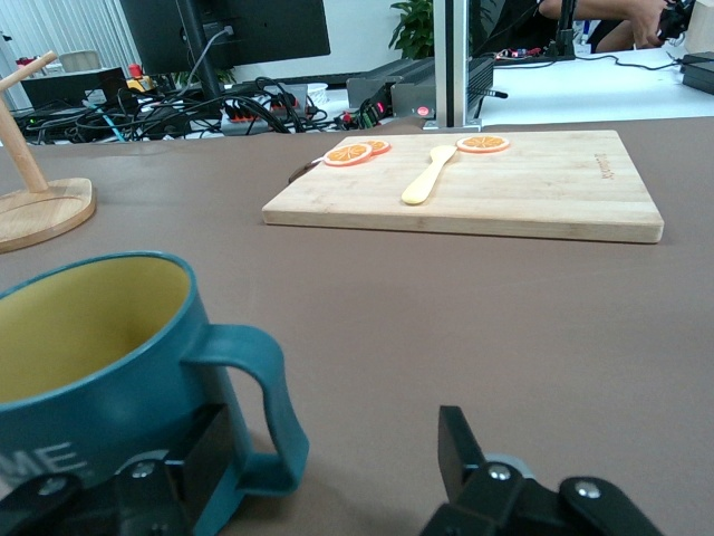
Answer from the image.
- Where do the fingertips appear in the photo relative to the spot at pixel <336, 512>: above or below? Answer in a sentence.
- In the photo, the fingertips are above the spot at pixel <336, 512>.
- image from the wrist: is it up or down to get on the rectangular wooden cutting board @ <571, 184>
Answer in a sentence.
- To line up on the rectangular wooden cutting board @ <571, 184>, the camera view shows the gripper should go up.
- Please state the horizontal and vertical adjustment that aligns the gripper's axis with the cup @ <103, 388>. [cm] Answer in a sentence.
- To point right at the cup @ <103, 388>, I need to shift 5.9 cm left and 3.5 cm up.
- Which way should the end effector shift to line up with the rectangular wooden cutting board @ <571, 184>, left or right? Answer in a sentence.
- To bring the tool in line with the rectangular wooden cutting board @ <571, 184>, nudge it right.
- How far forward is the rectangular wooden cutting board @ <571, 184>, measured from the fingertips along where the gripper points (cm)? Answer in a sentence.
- The axial distance from the jaws to the rectangular wooden cutting board @ <571, 184> is 22.5 cm.
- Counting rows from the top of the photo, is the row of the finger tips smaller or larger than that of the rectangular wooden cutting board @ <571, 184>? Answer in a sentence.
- The row number is larger for the finger tips.
